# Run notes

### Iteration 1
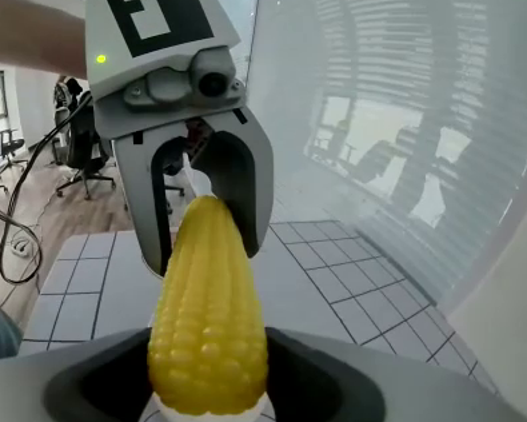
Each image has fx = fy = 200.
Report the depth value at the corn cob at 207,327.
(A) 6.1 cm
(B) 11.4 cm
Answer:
A
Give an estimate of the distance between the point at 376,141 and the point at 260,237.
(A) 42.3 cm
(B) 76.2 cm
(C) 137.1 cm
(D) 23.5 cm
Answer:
A
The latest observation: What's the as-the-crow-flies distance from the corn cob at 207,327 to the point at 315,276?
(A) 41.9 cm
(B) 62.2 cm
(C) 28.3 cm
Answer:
C

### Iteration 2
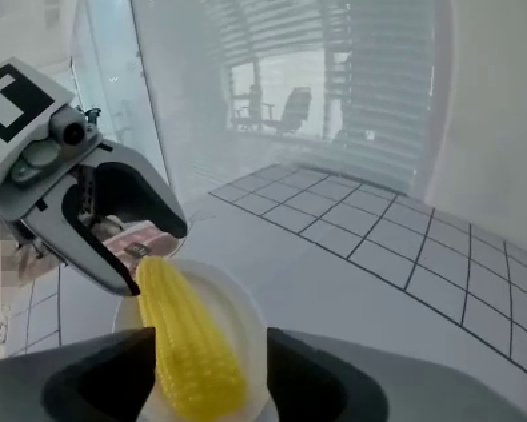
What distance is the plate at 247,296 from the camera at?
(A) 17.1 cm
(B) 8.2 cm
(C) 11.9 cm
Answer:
A
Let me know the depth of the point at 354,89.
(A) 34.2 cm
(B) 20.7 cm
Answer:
A
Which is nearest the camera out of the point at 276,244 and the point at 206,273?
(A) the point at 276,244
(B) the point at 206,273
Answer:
B
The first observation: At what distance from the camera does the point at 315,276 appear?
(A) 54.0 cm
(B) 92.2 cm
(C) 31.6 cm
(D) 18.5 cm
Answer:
C
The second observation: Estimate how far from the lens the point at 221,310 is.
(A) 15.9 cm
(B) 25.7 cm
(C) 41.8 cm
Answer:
A
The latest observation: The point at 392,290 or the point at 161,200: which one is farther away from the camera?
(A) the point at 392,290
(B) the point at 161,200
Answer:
A
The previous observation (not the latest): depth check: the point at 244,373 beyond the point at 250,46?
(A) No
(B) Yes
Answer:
A
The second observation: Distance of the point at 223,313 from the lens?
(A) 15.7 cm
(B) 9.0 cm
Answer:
A
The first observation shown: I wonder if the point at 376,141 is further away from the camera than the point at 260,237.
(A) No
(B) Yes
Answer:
B
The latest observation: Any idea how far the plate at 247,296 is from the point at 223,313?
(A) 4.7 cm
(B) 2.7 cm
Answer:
B
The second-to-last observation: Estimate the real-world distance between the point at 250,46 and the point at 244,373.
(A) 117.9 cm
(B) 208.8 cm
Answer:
A
